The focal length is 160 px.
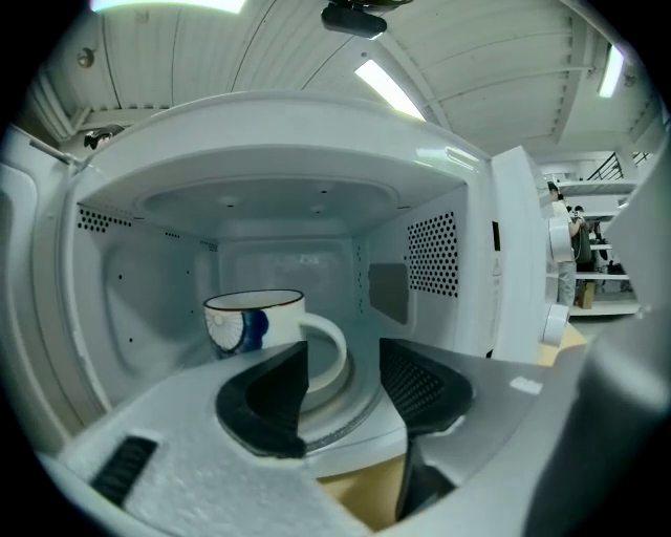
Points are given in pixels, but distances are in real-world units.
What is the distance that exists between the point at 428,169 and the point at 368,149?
37 millimetres

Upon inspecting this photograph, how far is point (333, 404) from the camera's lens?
0.109 metres

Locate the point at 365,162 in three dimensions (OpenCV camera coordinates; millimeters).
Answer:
(13, -52, 70)

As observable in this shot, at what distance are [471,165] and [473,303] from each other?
9.4cm

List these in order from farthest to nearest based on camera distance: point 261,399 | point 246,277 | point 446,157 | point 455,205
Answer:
point 246,277
point 455,205
point 446,157
point 261,399

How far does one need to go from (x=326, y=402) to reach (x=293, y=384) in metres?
0.067

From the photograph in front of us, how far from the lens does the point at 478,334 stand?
86mm

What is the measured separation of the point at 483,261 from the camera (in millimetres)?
82

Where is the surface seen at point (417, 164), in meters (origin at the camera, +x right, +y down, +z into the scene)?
(0.041, -0.054, 0.069)

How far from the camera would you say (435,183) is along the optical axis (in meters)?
0.087

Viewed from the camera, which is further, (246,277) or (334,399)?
(246,277)

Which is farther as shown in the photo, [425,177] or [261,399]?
[425,177]

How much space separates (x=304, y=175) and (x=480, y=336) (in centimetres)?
15.7

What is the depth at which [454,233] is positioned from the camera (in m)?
0.101

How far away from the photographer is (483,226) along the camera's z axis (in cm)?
8.0

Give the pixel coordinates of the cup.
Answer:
[258,321]

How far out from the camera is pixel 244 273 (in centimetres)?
26.6

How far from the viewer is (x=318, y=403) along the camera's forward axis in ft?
0.359
